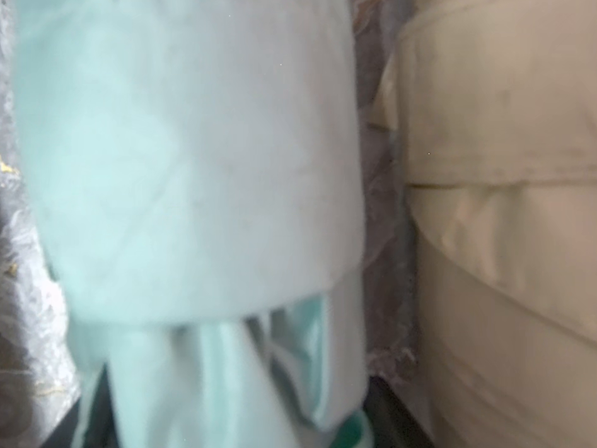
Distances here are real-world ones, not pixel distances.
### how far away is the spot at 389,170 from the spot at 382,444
approx. 5 cm

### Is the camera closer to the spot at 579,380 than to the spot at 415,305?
yes

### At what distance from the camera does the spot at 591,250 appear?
approx. 7 cm

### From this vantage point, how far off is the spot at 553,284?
approx. 8 cm

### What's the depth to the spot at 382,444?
approx. 9 cm

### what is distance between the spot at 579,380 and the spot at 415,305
approx. 4 cm

